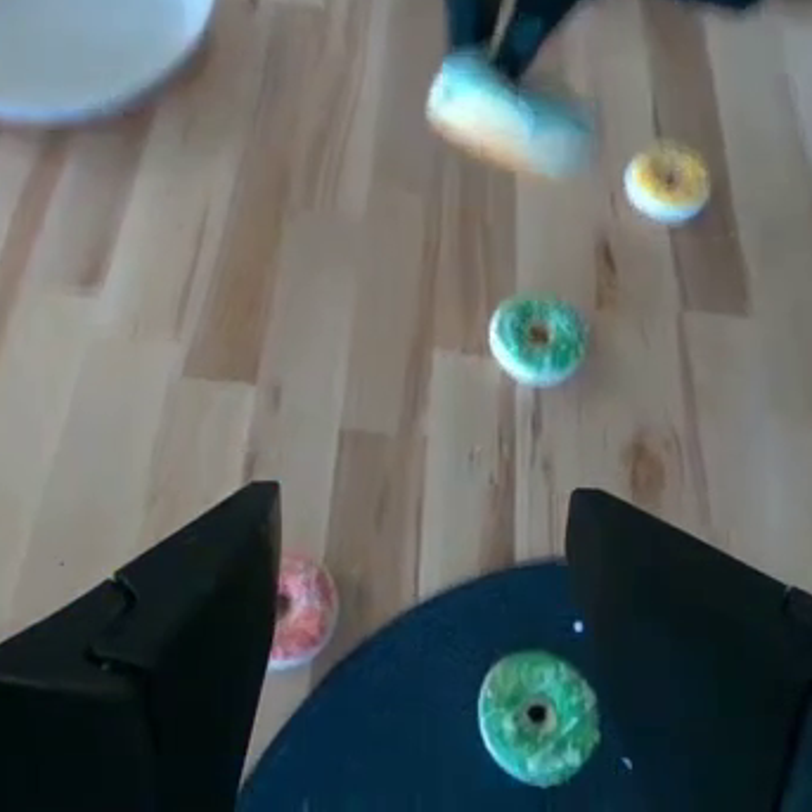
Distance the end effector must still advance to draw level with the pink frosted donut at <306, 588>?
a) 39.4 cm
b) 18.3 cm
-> b
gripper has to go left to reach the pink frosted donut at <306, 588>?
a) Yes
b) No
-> a
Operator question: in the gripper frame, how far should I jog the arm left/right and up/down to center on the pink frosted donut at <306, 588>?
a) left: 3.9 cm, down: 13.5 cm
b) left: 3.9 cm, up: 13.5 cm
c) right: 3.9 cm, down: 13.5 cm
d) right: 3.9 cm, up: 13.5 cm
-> a
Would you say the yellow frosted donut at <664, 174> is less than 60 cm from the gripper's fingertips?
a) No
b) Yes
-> b
